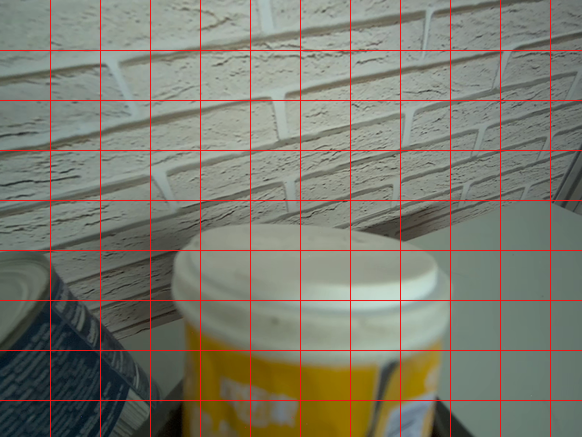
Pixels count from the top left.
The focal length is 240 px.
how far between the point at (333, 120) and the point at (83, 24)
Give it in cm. 22.9 cm.
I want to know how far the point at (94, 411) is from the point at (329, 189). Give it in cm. 29.5 cm.
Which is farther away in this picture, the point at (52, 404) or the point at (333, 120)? The point at (333, 120).
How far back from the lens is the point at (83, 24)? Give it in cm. 19.7 cm.
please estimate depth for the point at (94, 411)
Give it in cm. 10.7 cm.
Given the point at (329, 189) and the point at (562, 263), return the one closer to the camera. The point at (562, 263).
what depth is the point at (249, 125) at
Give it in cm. 26.8 cm.
